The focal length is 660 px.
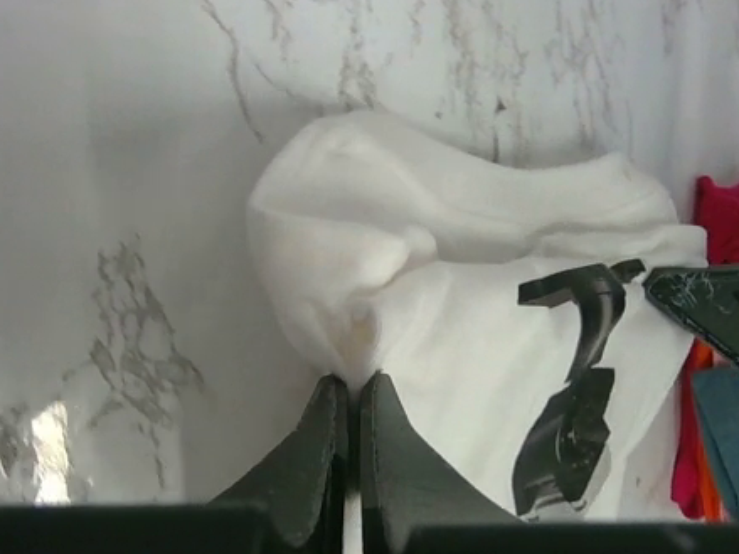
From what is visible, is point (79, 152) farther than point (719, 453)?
No

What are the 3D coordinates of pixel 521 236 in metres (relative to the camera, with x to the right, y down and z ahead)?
(0.055, -0.014, 0.241)

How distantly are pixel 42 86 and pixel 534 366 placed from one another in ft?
0.526

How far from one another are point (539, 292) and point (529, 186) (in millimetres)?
58

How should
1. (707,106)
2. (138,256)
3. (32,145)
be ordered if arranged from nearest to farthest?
1. (32,145)
2. (138,256)
3. (707,106)

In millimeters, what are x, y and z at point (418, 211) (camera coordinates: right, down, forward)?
(14, -19, 196)

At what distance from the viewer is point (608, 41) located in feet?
1.025

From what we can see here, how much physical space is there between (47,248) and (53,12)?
52 millimetres

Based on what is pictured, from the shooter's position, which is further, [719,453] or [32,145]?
[719,453]

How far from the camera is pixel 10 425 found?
15.0 centimetres

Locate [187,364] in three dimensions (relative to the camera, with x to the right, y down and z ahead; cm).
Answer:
(-5.0, 2.4, 18.0)

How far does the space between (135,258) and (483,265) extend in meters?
0.099

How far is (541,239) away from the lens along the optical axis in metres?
0.251

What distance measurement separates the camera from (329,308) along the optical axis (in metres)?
0.150

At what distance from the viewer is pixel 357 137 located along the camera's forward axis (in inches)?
7.59

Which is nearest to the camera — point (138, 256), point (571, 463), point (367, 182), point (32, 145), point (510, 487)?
point (32, 145)

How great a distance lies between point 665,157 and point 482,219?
204 mm

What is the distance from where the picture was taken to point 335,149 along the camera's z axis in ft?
0.617

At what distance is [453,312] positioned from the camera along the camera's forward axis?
18.1 cm

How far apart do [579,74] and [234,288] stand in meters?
0.197

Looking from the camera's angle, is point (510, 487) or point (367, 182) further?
point (510, 487)

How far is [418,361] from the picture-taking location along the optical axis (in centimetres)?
16.9

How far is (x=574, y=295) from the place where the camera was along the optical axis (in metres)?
0.226
